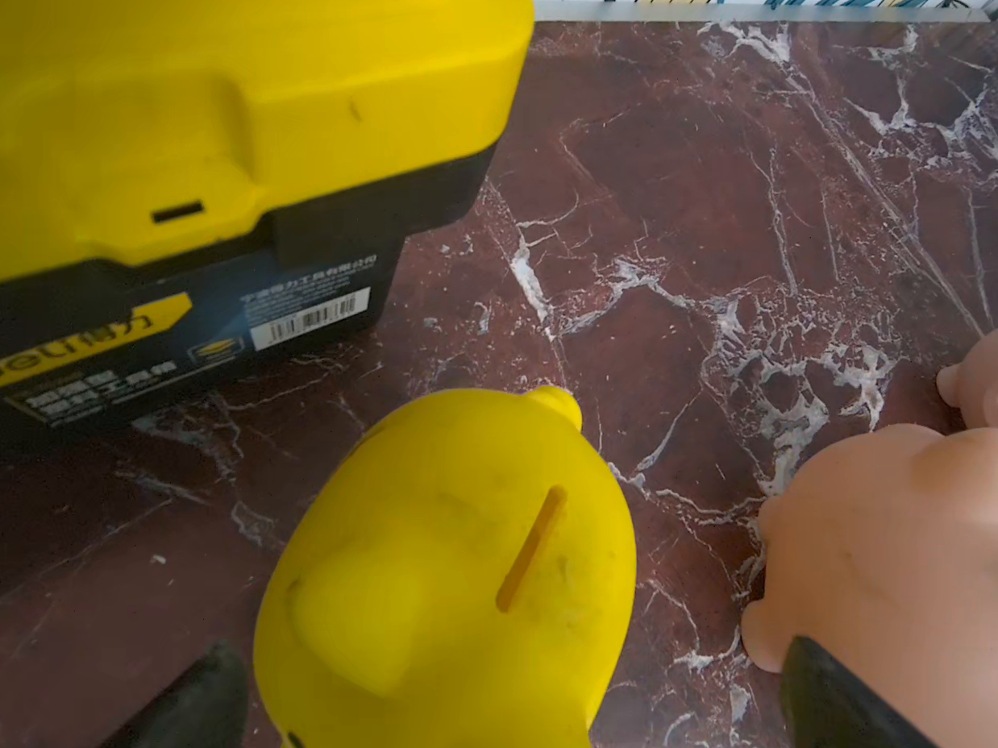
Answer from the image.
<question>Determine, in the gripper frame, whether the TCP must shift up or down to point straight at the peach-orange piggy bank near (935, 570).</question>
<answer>down</answer>
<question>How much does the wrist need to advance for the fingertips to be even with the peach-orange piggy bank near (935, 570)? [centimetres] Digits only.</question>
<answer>7.4</answer>
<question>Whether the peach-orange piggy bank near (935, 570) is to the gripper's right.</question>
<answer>Yes</answer>
